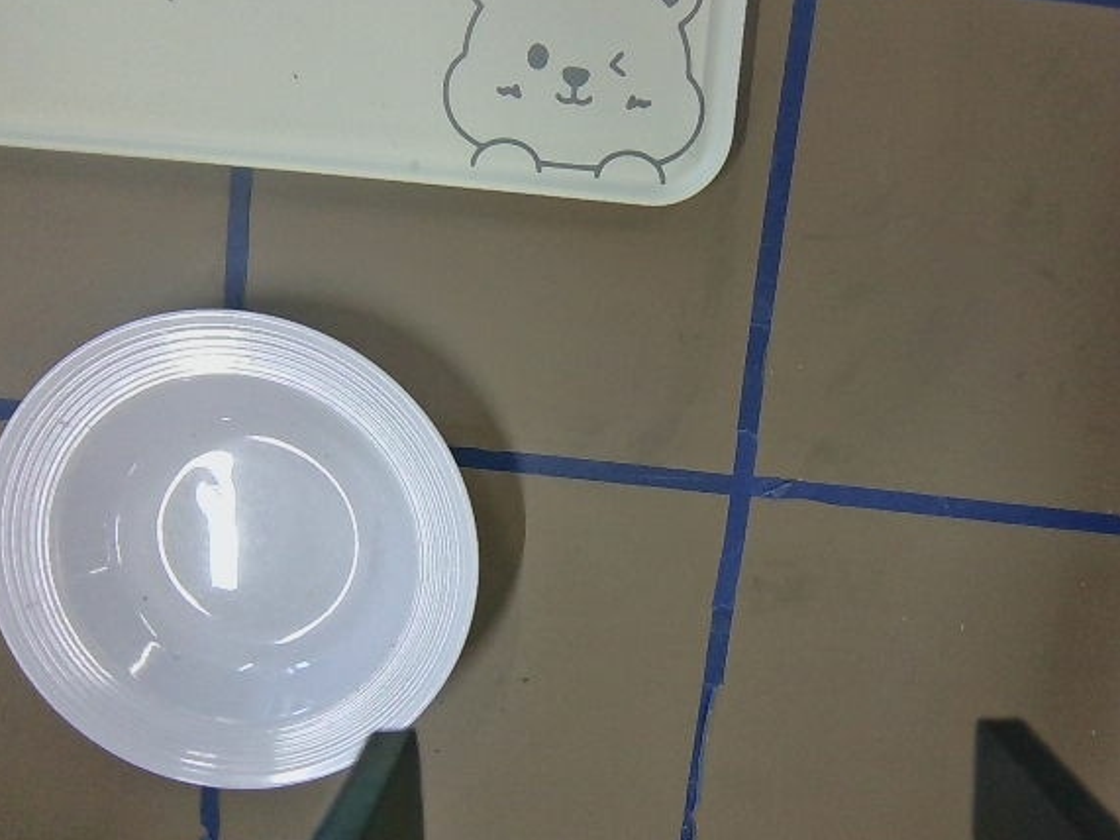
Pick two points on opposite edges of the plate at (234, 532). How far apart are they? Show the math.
True size ≈ 22.2 cm
Edges: (234, 313), (234, 786)
Size in pixels = 786 - 313 = 473 px
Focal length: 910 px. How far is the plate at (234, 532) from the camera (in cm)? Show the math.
Distance from the camera = focal length · true size / size in pixels = 910 · 22.2 / 473 = 42.7 cm
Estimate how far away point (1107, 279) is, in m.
0.42
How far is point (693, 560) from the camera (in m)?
0.44
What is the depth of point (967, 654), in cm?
45.1
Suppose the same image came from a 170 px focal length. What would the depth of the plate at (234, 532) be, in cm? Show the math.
Distance from the camera = focal length · true size / size in pixels = 170 · 22.2 / 473 = 8.0 cm
